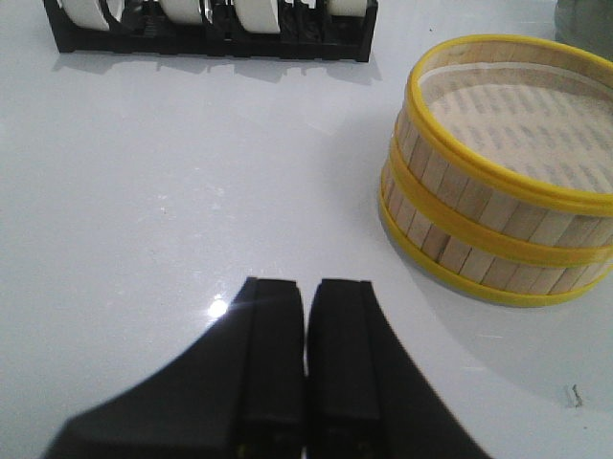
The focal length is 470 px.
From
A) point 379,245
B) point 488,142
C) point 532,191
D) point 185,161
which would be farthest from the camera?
point 185,161

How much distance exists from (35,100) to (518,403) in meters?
0.557

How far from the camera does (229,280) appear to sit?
0.385 m

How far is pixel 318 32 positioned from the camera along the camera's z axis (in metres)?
0.645

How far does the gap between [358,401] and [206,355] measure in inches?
1.05

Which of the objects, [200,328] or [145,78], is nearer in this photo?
[200,328]

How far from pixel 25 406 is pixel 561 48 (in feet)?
1.704

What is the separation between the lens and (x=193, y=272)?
0.388m

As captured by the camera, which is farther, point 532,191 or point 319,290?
point 532,191

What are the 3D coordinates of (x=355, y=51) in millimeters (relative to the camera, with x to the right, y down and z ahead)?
(65, -211, 632)

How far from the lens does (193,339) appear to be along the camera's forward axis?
345mm

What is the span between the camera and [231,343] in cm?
8.4

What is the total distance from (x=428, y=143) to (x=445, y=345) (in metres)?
0.154

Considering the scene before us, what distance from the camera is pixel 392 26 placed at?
722mm

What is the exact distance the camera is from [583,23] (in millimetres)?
651

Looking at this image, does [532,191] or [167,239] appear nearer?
[532,191]

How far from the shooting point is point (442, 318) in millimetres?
376

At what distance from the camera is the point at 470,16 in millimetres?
767

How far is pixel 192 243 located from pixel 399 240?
182mm

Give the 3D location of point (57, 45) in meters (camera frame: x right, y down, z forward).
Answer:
(-0.313, -0.205, 0.595)

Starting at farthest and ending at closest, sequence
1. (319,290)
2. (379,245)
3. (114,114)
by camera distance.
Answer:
(114,114), (379,245), (319,290)

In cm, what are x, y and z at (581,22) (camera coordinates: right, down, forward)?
(38.0, -25.7, 65.4)

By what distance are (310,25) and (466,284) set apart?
43.7 cm
